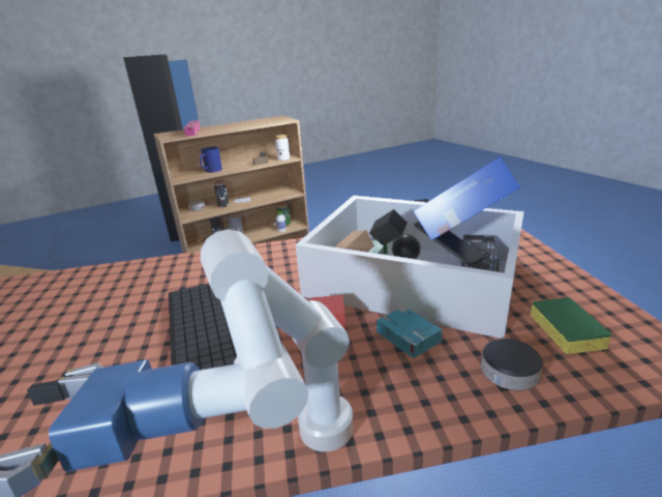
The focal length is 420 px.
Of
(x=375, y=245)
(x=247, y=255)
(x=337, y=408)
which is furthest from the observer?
(x=375, y=245)

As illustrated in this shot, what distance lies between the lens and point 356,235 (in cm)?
87.5

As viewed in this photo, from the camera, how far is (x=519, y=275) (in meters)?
0.903

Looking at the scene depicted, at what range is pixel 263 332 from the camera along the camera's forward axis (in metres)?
0.390

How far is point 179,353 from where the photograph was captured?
716 millimetres

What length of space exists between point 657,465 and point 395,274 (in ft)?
3.666

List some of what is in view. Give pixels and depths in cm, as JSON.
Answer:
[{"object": "block", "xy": [388, 228], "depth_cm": 87.4}, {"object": "sponge", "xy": [570, 325], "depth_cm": 69.5}, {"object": "keyboard", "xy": [199, 328], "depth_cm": 77.7}, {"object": "can", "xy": [511, 364], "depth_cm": 61.7}]

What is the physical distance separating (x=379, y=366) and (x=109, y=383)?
0.412 m

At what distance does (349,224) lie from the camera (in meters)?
1.037

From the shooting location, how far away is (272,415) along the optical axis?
1.231 ft

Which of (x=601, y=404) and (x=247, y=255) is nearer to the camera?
(x=247, y=255)

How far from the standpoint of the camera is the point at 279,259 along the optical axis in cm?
104.4

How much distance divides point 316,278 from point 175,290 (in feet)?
1.096

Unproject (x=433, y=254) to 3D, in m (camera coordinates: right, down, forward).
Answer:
(0.248, 0.014, 1.011)

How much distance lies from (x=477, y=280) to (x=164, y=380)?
0.512 m

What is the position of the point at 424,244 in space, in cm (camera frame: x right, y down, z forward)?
(23.0, -0.9, 103.0)

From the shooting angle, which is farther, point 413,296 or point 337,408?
point 413,296

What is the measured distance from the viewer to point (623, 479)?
1.190 meters
